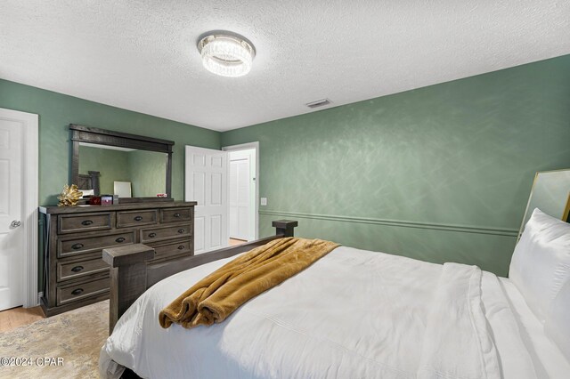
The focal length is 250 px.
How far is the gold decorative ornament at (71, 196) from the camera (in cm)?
277.9
